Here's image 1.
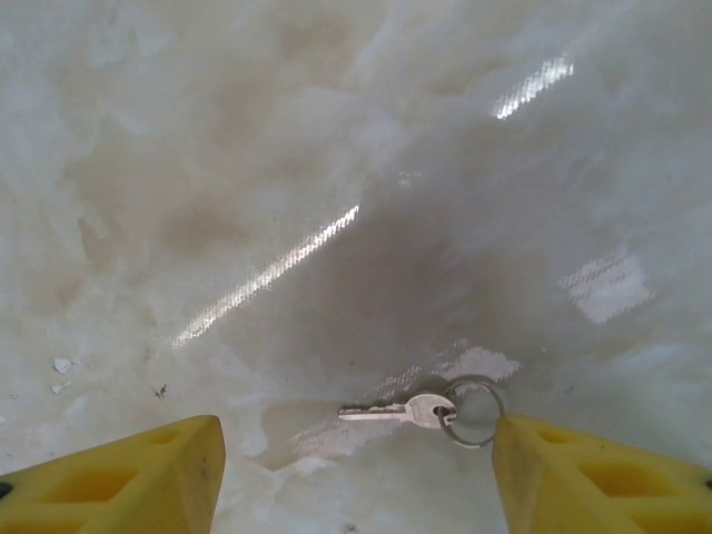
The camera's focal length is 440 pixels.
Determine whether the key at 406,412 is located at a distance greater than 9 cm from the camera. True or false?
true

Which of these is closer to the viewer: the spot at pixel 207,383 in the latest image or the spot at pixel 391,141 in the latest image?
spot at pixel 391,141 in the latest image

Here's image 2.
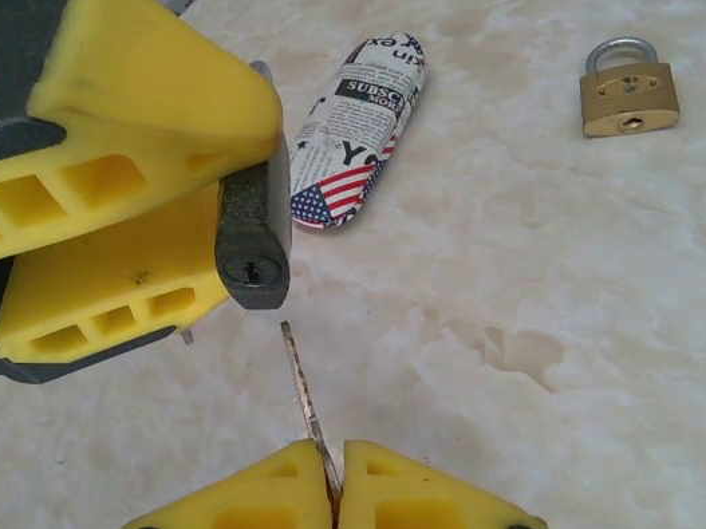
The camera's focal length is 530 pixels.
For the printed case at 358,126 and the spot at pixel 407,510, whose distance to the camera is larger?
printed case at 358,126

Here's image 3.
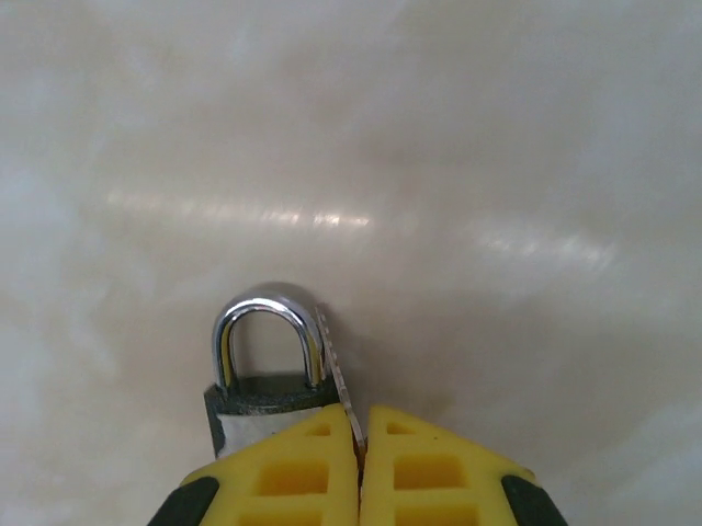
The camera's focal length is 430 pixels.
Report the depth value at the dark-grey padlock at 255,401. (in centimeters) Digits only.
9.8

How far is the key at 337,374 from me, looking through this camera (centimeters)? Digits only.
9.7

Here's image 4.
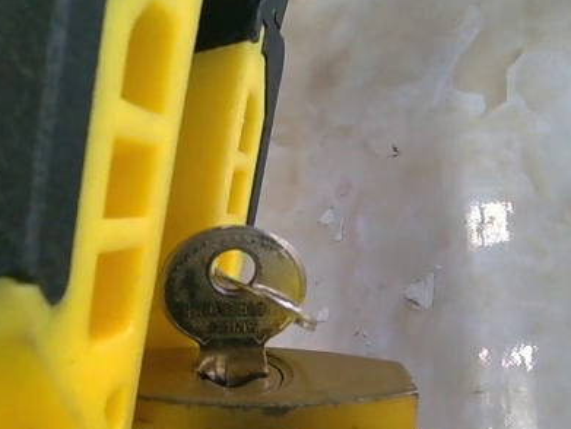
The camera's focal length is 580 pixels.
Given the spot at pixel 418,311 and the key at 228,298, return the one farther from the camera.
spot at pixel 418,311

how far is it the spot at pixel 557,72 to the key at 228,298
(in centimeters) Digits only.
23.3

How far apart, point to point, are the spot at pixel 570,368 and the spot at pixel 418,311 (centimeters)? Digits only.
5.7

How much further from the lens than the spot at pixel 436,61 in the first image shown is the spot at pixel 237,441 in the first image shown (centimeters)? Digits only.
4.4

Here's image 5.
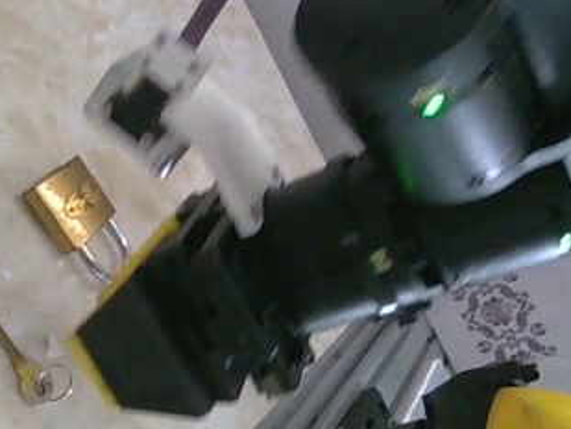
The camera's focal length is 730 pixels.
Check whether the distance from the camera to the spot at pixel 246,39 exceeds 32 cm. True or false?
true

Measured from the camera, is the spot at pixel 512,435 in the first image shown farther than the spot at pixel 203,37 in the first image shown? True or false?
false

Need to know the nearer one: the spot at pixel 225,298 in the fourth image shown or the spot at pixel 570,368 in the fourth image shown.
spot at pixel 225,298 in the fourth image shown

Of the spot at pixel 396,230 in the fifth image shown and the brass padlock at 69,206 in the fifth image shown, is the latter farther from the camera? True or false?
true

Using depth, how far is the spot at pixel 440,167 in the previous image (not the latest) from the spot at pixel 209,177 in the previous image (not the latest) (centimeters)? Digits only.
19.3

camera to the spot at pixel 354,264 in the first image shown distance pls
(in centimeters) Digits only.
13.7

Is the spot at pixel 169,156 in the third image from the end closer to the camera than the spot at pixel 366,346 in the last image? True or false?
true

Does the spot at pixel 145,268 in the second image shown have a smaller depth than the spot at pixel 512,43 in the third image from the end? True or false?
false

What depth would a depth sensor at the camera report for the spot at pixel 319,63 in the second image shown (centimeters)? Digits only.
45.5

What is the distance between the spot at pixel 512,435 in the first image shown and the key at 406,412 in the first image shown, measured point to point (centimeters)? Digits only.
6.4

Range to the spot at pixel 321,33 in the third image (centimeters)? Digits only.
9.0

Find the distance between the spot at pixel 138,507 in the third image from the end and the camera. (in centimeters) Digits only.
12.1

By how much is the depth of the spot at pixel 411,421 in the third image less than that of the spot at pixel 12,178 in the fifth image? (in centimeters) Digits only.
28.0

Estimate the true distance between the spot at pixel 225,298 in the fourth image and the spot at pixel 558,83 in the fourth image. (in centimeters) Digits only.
22.9

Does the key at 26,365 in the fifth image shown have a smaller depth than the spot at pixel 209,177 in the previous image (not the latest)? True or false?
false

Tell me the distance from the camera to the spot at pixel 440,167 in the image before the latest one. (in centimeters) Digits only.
26.3

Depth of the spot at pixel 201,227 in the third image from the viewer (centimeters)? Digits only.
10.2

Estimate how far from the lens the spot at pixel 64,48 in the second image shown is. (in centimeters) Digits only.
7.1

